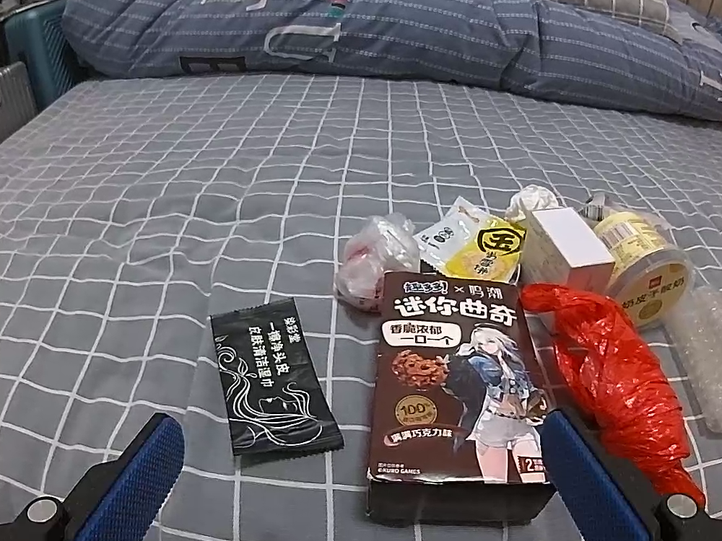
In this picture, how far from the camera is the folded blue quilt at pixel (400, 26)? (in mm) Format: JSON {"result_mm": 714}
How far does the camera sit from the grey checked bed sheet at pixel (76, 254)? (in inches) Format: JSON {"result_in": 14}
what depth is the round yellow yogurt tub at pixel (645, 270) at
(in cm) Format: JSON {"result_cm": 26}
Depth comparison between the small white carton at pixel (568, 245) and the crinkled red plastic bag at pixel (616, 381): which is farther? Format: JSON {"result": "small white carton"}
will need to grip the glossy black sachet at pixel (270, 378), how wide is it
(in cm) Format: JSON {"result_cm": 6}
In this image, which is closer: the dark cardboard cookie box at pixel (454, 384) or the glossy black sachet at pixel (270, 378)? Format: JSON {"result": "dark cardboard cookie box"}
